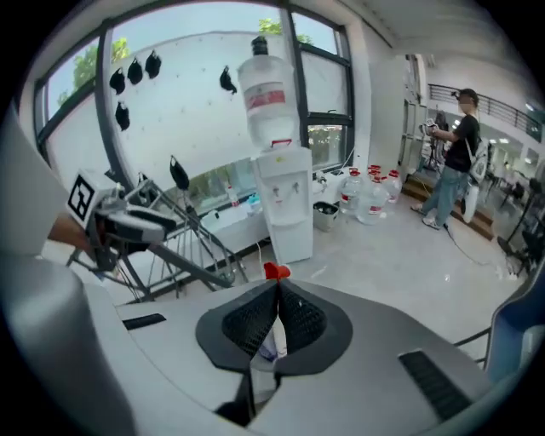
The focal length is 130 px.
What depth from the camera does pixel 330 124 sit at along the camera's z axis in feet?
4.319

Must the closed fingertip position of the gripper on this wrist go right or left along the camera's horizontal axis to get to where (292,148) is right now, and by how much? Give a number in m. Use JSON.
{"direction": "right", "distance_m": 0.068}

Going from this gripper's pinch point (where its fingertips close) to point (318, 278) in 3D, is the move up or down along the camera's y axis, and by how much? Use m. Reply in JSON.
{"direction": "down", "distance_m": 0.407}

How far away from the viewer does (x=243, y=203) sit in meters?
1.218

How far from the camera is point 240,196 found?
122.8cm

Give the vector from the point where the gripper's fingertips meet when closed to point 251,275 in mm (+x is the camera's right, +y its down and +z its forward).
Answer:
(-228, 431, 898)

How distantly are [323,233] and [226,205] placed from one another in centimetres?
98.1

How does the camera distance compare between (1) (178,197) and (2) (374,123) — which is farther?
(2) (374,123)

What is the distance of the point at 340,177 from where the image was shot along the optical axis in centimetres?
145.7

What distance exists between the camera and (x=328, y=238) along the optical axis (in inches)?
46.74

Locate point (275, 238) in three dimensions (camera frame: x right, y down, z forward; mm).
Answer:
(-30, 138, 848)

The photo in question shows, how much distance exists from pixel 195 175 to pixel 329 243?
4.410ft

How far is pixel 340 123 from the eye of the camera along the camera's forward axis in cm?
136.4

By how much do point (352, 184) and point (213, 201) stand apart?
1.434 metres

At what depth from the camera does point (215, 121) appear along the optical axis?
0.848 meters

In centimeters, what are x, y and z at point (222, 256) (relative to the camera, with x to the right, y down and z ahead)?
(-49.8, 34.4, 104.2)

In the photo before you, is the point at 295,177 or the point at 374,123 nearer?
the point at 295,177

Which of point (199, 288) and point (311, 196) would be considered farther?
point (199, 288)

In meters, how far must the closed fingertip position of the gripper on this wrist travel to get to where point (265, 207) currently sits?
0.627

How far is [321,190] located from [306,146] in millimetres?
502

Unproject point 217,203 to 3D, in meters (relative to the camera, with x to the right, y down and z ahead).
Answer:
(-0.609, -0.138, 1.183)

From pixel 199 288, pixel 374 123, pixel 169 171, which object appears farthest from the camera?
pixel 374 123

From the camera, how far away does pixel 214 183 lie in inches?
43.55

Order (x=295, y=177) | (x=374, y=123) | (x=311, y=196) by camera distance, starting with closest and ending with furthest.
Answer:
(x=295, y=177), (x=311, y=196), (x=374, y=123)

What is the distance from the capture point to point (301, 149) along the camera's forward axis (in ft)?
1.895

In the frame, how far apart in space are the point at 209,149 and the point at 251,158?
2.091ft

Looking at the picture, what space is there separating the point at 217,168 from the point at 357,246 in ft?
4.731
